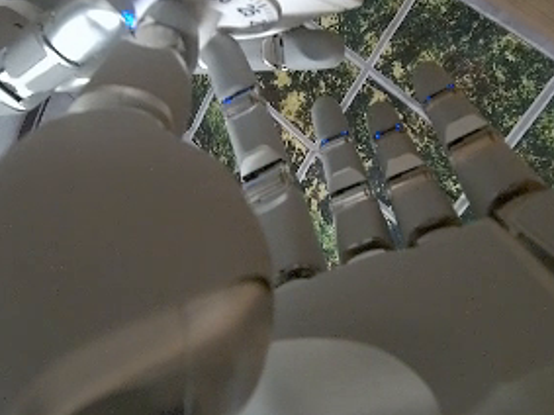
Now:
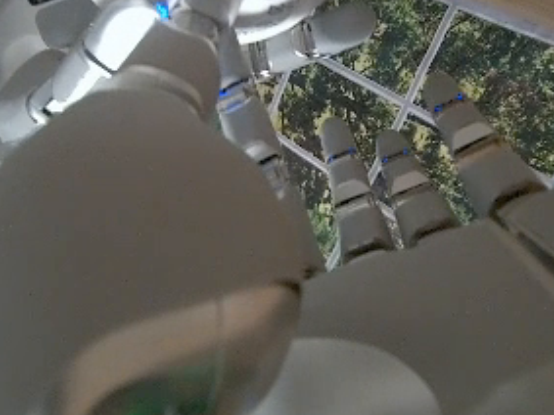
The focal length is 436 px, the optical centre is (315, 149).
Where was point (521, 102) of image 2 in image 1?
[474, 83]
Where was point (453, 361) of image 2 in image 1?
on the gripper
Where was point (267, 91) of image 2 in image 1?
hidden
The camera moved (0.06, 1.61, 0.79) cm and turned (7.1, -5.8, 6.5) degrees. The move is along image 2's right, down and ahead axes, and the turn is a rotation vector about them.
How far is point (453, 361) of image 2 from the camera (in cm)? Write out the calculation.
Match in image 1: it moves with the camera, so can't triangulate
Estimated depth ≈ 5.7 cm
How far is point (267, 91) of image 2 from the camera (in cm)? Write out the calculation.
Match in image 1: hidden, so can't triangulate
Estimated depth ≈ 70.8 cm
